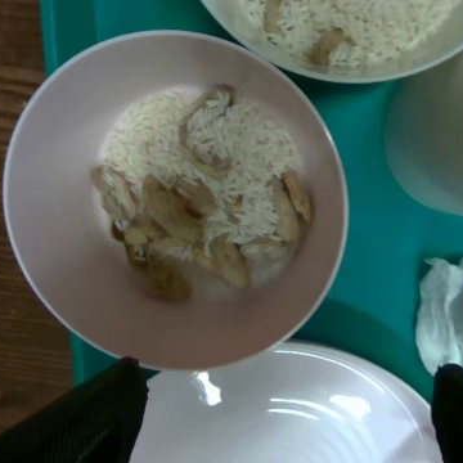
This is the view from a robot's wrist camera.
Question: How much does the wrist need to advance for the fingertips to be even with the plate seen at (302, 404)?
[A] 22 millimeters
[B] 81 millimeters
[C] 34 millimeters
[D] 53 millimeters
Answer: B

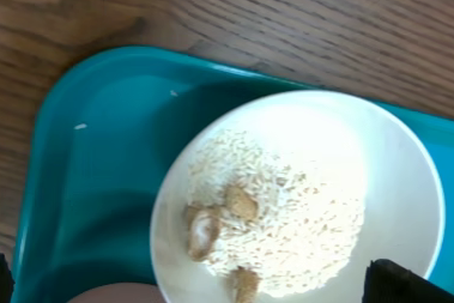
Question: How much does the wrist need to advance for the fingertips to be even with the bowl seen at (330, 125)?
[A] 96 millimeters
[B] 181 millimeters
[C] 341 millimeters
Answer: A

